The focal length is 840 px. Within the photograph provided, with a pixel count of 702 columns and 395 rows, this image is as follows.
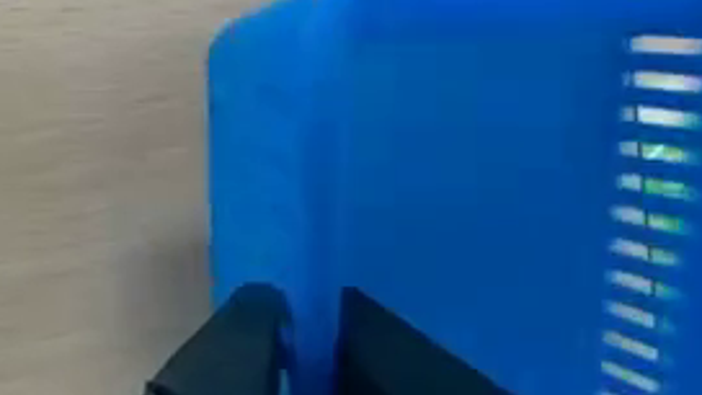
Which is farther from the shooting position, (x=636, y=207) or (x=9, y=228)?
(x=636, y=207)

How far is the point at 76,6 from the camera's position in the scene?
0.476ft

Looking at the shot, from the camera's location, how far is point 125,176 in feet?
0.501

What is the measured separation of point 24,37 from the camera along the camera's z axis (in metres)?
0.141

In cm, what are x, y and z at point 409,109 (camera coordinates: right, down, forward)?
(0.9, -1.5, 14.5)

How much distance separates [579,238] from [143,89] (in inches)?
3.43

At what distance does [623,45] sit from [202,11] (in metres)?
0.076

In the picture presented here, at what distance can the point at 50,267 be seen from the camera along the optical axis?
0.147 m

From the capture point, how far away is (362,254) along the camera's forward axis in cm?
15.0

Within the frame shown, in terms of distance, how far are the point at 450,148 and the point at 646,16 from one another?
4.0 cm

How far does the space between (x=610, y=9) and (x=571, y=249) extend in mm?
45

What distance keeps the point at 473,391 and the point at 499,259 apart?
0.087 m

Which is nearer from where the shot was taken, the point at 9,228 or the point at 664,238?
the point at 9,228

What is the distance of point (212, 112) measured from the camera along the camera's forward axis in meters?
0.154

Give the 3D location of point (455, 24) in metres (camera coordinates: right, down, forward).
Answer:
(0.017, -0.029, 0.142)

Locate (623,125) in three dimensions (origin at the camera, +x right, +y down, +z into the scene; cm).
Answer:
(4.9, -1.3, 16.0)

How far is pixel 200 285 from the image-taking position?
0.162m

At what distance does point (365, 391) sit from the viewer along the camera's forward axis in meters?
0.082

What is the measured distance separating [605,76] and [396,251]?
0.048 m

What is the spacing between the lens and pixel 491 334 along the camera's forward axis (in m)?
0.165
